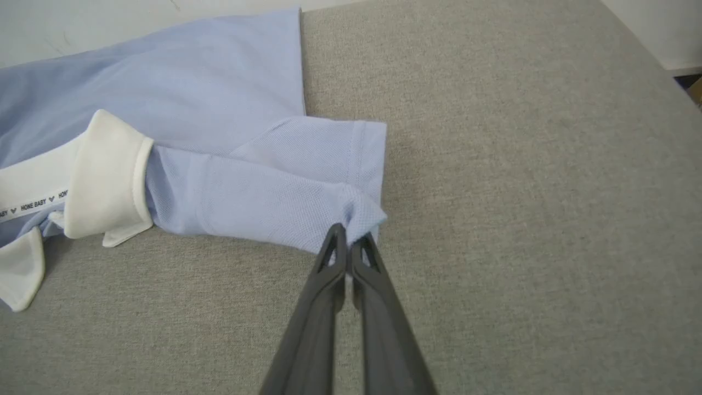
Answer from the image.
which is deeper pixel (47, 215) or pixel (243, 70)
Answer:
Pixel (243, 70).
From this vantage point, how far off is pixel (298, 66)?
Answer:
255 mm.
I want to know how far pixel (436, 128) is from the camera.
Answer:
210 mm.
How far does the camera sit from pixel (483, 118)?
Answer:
210 mm.
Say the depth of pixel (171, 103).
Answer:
246 mm.
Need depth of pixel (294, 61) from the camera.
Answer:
259 mm.
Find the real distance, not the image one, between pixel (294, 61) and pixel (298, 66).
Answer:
9 mm.
